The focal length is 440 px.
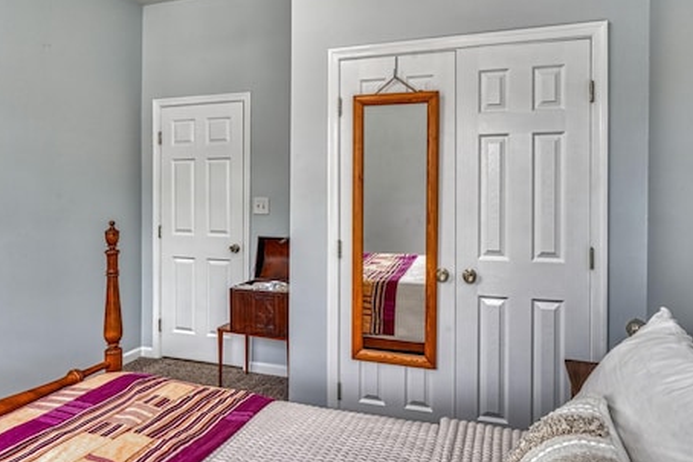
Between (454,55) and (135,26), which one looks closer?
(454,55)

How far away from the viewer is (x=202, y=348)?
3.60 m

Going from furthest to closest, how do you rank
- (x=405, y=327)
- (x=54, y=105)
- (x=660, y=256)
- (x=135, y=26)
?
1. (x=135, y=26)
2. (x=54, y=105)
3. (x=405, y=327)
4. (x=660, y=256)

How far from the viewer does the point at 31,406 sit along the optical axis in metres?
1.49

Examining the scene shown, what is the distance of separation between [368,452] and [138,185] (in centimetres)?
319

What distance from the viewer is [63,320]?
308cm

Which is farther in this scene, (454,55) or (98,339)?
(98,339)

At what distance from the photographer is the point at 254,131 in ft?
11.0

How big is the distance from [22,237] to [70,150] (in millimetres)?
679

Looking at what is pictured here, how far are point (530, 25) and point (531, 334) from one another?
151cm

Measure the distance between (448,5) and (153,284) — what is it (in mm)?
3074

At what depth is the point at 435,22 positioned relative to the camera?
7.15 feet

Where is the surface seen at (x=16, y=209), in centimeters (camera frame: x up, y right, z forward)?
(14, -204, 274)

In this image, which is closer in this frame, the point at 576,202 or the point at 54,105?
the point at 576,202

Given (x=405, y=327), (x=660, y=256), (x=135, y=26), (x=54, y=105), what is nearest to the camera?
(x=660, y=256)

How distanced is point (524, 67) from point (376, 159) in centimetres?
85

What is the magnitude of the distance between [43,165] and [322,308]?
2.10 m

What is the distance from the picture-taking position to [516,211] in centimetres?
213

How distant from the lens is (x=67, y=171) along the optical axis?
10.1 feet

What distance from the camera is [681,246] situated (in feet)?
5.39

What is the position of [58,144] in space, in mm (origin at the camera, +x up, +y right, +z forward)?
(598, -1952, 2990)

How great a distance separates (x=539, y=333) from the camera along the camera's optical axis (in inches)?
83.4

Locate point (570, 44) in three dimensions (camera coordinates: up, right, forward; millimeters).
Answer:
(890, 1068, 2009)
